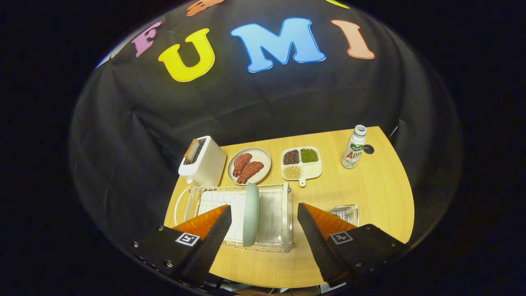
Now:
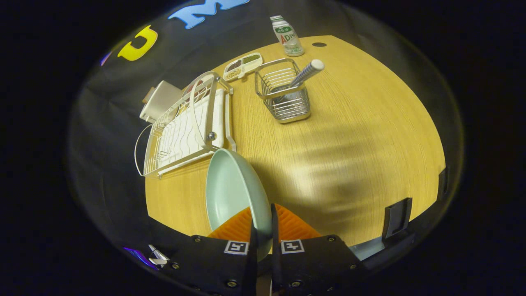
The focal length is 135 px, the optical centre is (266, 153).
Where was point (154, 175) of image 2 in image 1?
hidden
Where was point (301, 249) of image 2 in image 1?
on the gripper
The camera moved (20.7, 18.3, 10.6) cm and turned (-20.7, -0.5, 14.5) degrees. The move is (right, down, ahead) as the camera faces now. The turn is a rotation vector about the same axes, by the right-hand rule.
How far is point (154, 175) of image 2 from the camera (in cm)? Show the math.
In image 1: hidden, so can't triangulate
Depth by eye: about 42.7 cm
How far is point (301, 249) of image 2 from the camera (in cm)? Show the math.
In image 1: it moves with the camera, so can't triangulate
Depth by eye: about 5.7 cm
